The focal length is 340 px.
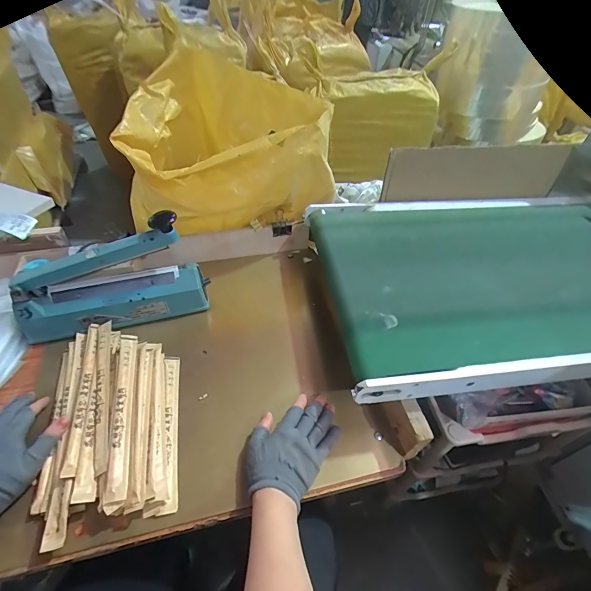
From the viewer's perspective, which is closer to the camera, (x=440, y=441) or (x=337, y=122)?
(x=440, y=441)

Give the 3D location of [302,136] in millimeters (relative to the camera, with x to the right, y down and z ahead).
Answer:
(12, -278, 598)

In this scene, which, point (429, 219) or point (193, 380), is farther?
point (429, 219)

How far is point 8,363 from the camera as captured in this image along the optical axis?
54.2 cm

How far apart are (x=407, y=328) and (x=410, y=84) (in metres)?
0.88

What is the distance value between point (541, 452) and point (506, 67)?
1.17 m

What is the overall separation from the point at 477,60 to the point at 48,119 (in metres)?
1.85

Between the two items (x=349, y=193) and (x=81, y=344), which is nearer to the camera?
(x=81, y=344)

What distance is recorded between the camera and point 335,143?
114.2 centimetres

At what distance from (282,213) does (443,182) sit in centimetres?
35.1

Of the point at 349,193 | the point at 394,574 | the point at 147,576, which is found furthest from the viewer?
the point at 349,193

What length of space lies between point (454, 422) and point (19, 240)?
2.747ft

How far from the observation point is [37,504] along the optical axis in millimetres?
417

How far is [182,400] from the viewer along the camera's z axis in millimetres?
538

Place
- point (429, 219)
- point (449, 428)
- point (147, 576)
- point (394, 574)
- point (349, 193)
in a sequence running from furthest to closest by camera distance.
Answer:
point (349, 193) → point (394, 574) → point (429, 219) → point (449, 428) → point (147, 576)

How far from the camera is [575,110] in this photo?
1.44 m

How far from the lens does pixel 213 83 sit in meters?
0.69

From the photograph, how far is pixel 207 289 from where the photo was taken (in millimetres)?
663

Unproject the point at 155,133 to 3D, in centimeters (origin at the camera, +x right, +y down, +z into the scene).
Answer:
(-26.4, -30.5, 64.1)

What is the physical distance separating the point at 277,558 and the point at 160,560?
26.8cm

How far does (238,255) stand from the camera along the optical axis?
0.76 m

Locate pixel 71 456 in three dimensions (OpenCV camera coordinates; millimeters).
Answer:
(-286, 205, 435)

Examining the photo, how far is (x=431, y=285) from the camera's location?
1.851 ft
